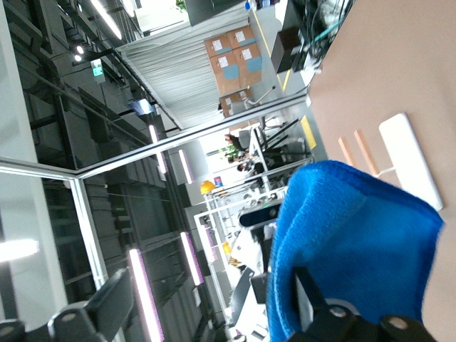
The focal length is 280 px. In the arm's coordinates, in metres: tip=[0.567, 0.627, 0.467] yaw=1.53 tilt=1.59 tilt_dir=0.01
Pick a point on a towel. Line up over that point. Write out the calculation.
Towel: pixel (355, 243)
Where the gripper would land: (272, 254)
Error right in the image: about 0.000 m
Error up in the image: about 0.016 m
Image right, in the arm's axes = (cos(yaw), sin(yaw)) = (cos(1.53), sin(1.53)) = (0.041, 0.999)
Image up, in the arm's axes = (-sin(yaw), cos(yaw)) = (-0.999, 0.041)
Move = error right * image right + error up * image up = 0.000 * (0.041, 0.999) + 0.016 * (-0.999, 0.041) = (-0.016, 0.001) m
Target = tip + move = (0.567, 0.627) + (-0.016, 0.001) = (0.551, 0.628) m
Length of the move = sqrt((-0.016)^2 + 0.001^2) = 0.016 m
Lined up to begin with (within 0.02 m)? 0.016 < 0.02, so yes
